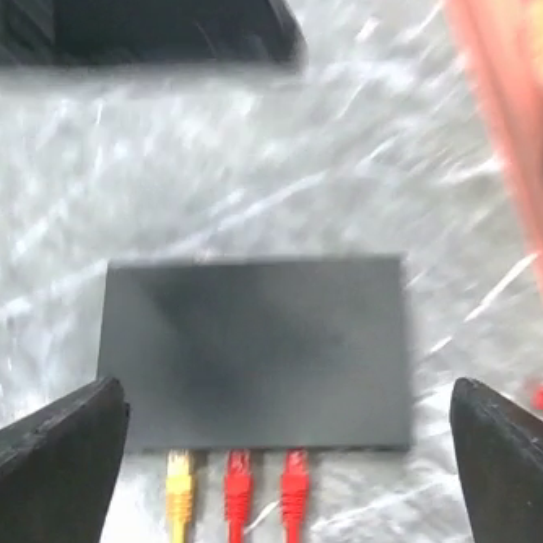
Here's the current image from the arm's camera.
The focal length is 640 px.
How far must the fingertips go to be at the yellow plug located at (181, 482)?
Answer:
About 0.186 m straight-line.
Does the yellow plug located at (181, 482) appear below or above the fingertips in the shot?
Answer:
The yellow plug located at (181, 482) appears below the fingertips in the shot.
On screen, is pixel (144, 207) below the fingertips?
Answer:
No.
